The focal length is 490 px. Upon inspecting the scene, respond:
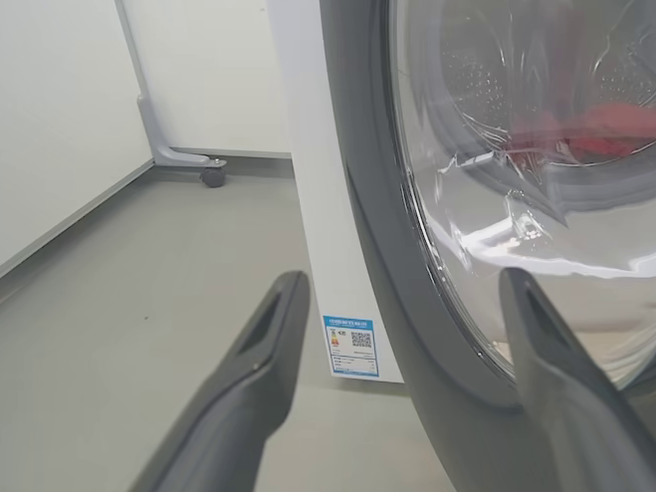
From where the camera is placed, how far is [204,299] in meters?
0.880

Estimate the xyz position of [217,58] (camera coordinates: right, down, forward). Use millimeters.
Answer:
(-249, -430, 1141)

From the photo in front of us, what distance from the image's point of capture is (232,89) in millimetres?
1171

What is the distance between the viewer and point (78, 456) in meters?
0.639

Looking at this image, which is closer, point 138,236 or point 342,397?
point 342,397

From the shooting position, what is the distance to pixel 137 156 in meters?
1.256

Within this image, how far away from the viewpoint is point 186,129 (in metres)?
1.270

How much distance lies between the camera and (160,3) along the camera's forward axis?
1.112 meters

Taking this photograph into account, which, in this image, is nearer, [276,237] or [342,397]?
[342,397]

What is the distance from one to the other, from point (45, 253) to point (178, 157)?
0.378 m

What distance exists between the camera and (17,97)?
3.076ft

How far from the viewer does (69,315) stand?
0.887m

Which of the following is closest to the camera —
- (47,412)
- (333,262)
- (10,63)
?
(333,262)

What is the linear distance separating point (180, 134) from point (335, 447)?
946mm

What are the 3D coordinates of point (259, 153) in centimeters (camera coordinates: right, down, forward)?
(-16.7, -22.9, 124.7)

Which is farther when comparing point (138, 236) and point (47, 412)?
point (138, 236)

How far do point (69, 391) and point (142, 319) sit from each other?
0.521ft

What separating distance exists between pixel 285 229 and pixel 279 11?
67.3cm

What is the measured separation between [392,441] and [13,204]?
0.802 m

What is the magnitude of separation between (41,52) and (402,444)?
37.63 inches

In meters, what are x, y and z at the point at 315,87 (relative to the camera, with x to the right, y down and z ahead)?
(-0.010, -0.139, 0.429)

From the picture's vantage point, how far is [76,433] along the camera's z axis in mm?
672

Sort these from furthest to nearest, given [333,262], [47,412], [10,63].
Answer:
1. [10,63]
2. [47,412]
3. [333,262]
